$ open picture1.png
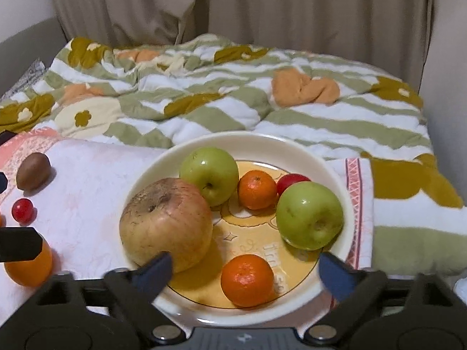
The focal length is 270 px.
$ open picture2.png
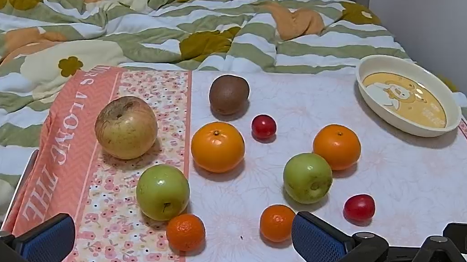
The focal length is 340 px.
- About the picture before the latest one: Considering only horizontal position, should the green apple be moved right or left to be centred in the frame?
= left
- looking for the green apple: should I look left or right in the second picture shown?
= left
